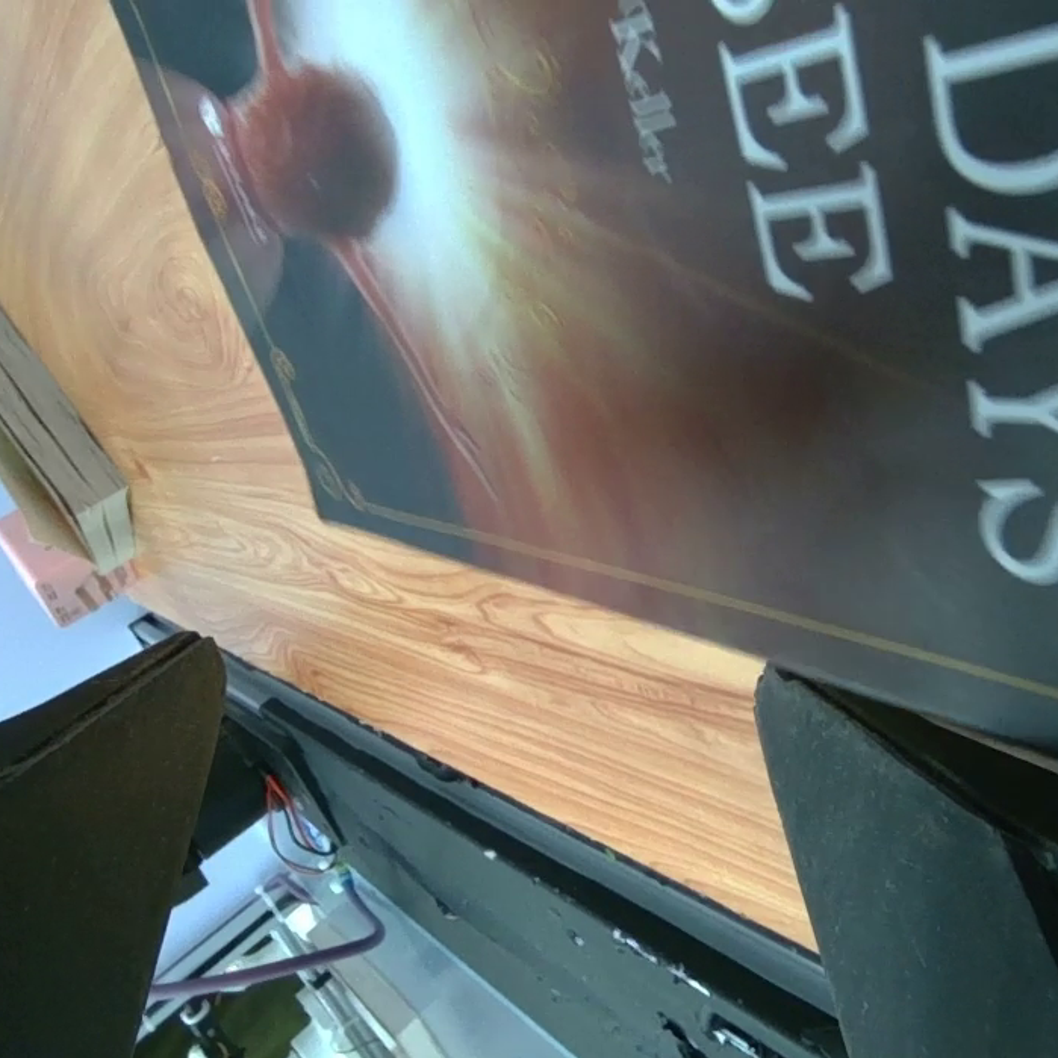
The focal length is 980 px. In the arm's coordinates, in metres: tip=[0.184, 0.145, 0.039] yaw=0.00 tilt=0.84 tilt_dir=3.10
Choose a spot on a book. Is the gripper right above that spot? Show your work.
Book: pixel (50, 463)
Spot straight below the gripper: (566, 600)
Offset right in the picture: about -0.354 m
Offset up in the picture: about -0.220 m, after correcting for the viewing angle (in raw pixels, the point is above the landing spot)
Picture right, in the arm's axes = (cos(yaw), sin(yaw)) = (cos(0.00), sin(0.00)) = (1.000, 0.000)
Picture up, in the arm's axes = (-sin(yaw), cos(yaw)) = (0.000, 1.000)
Move = offset right * picture right + offset up * picture up = -0.354 * (1.000, 0.000) + (-0.220) * (0.000, 1.000) = (-0.354, -0.220) m
Goal = tip + move = (0.184, 0.145) + (-0.354, -0.220) = (-0.170, -0.075) m
Distance to move = sqrt((-0.354)^2 + (-0.220)^2) = 0.417 m
Lined up (within 0.02 m)? 0.417 >= 0.02, so no
